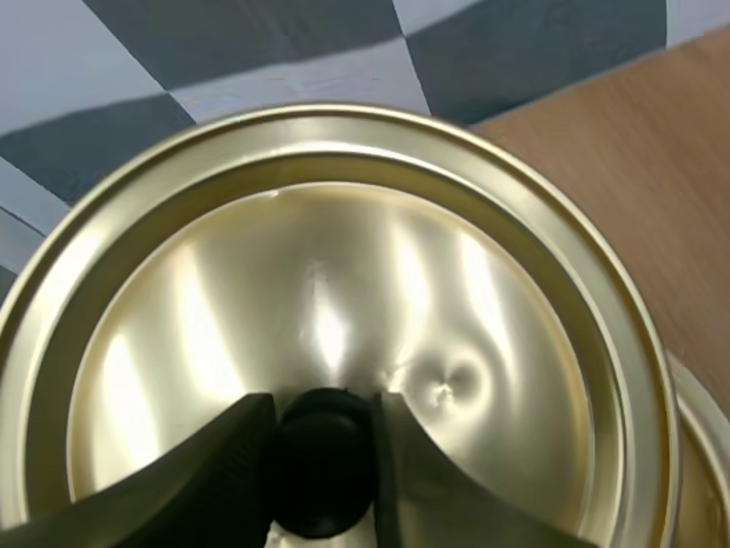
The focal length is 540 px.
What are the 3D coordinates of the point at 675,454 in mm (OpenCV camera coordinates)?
(77, 45, 130)

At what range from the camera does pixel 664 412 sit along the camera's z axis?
0.132 m

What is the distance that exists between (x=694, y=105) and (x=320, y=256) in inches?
12.98

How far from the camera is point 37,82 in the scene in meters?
0.346

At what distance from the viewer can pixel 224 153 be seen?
0.149m

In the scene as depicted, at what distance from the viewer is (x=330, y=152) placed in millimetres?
148

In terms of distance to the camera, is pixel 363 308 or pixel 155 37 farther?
pixel 155 37

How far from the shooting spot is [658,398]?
0.133 metres

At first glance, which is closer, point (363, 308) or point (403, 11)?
point (363, 308)

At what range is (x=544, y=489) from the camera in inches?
5.44

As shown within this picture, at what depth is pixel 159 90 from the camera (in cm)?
35.0

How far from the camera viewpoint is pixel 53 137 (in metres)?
0.388

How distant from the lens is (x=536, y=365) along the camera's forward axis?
144 millimetres

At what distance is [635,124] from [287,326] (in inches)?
12.63

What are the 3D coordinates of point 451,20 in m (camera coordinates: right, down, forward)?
(0.053, -0.154, 0.323)

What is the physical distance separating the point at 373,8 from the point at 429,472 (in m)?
0.296

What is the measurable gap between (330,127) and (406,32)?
8.16 inches

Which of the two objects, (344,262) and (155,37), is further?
(155,37)

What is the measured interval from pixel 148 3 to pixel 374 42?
0.423ft

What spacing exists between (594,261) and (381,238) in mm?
57

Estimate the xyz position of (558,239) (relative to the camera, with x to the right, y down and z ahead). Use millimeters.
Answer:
(51, -9, 141)
